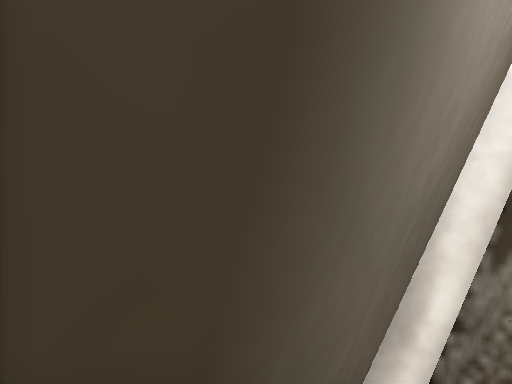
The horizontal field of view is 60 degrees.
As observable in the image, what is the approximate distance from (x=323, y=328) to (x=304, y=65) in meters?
0.20

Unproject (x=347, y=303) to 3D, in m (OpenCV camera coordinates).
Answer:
(0.066, 0.080, 0.318)

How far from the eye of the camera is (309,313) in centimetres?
22.7

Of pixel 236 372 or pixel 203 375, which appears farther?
pixel 236 372

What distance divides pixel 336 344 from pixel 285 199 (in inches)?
9.76

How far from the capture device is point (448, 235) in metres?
0.89

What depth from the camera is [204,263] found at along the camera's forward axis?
108mm

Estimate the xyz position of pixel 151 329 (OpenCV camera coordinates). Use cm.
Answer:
(-2.3, 3.1, 9.9)

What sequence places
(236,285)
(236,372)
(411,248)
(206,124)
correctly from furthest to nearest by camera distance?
(411,248) → (236,372) → (236,285) → (206,124)

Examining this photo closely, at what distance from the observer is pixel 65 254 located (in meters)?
0.07

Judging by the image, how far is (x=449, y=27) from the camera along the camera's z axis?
253mm

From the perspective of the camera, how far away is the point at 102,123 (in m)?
0.07

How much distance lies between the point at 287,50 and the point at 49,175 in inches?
2.51

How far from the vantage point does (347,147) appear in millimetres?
173

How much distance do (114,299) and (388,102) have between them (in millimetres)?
158

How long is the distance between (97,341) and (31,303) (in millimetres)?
21

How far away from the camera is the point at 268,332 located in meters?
0.18

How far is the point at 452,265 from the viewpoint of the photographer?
864 mm

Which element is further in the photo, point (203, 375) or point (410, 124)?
point (410, 124)

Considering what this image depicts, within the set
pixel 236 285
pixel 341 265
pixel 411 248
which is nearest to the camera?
pixel 236 285

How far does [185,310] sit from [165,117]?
54mm

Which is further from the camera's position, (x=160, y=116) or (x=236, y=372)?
(x=236, y=372)

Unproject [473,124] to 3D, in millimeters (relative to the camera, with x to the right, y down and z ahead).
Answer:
(351, -109, 713)
